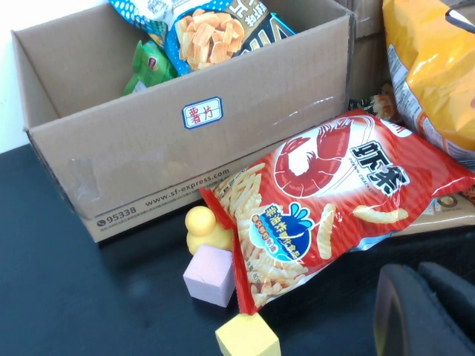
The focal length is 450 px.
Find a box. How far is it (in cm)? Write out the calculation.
Pixel: (133, 156)
Endpoints: (33, 143), (349, 43)
Apparent size = √((349 − 33)² + (143 − 43)²) = 331 px
True size ≈ 30.4 cm
Distance from the camera = focal length × true size / apparent size = 450 × 30.4 / 331 = 41.3 cm
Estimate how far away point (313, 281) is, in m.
0.41
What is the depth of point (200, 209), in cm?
43.6
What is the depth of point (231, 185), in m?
0.44
